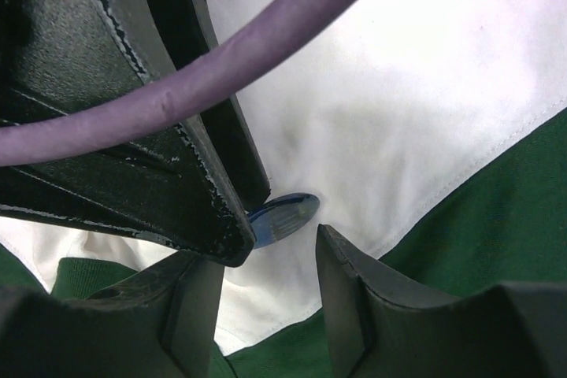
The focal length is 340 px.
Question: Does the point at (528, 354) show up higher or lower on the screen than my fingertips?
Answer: lower

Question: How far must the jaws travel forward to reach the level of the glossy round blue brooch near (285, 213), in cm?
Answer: 0.8cm

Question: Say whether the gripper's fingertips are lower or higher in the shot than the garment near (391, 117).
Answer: lower

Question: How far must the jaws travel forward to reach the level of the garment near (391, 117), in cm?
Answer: 3.5cm

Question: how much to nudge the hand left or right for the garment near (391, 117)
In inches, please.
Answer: right: 2.1in

